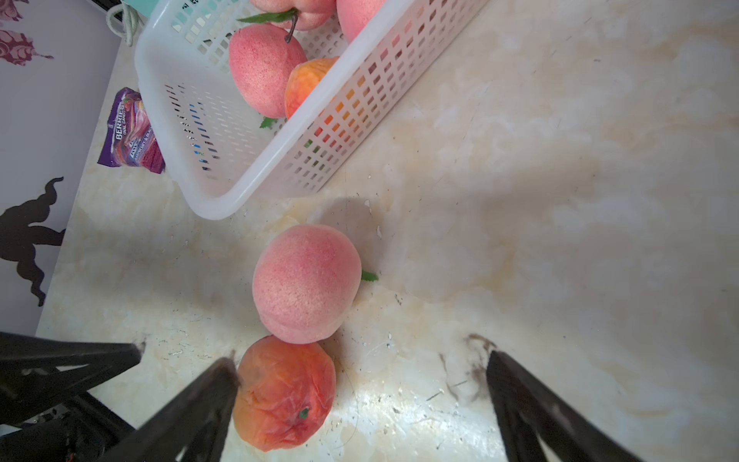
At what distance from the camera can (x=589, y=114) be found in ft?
0.599

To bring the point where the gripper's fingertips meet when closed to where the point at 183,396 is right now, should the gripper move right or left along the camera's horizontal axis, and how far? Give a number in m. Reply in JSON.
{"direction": "left", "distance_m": 0.051}

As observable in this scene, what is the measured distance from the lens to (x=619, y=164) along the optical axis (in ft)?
0.560

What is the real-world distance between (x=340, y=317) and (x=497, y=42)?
24.5 centimetres

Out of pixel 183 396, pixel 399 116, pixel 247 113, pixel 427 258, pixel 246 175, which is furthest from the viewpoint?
pixel 247 113

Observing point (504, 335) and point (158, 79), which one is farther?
point (158, 79)

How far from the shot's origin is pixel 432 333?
199mm

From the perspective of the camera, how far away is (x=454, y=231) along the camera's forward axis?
206mm

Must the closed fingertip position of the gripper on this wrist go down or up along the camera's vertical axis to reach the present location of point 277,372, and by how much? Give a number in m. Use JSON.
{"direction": "down", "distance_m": 0.045}

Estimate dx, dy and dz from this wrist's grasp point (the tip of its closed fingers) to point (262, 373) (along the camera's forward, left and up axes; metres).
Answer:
(0.084, 0.069, -0.046)

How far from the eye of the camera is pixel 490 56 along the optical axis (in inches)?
8.65

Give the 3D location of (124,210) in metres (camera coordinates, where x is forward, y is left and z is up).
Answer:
(0.431, 0.396, 0.020)

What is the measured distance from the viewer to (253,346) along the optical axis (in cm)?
20.0

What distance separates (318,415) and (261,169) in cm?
16.6

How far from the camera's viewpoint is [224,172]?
21.5 centimetres

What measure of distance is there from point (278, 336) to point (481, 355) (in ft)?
0.473

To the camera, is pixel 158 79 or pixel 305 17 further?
pixel 158 79

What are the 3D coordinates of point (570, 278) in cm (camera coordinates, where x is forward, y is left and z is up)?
(17.0, -13.8, -3.4)

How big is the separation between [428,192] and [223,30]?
289 millimetres

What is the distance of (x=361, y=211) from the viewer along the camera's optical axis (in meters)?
0.244

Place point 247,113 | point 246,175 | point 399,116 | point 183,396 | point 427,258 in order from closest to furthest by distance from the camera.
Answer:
point 183,396
point 246,175
point 427,258
point 399,116
point 247,113

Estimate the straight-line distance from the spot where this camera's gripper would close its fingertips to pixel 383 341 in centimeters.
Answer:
12.5

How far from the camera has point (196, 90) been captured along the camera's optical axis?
28.4 cm

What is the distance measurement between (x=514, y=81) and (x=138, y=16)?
547 mm

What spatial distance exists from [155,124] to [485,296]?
0.972ft

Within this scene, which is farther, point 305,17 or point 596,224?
point 305,17

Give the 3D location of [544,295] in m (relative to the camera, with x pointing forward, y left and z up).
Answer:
(0.174, -0.124, -0.045)
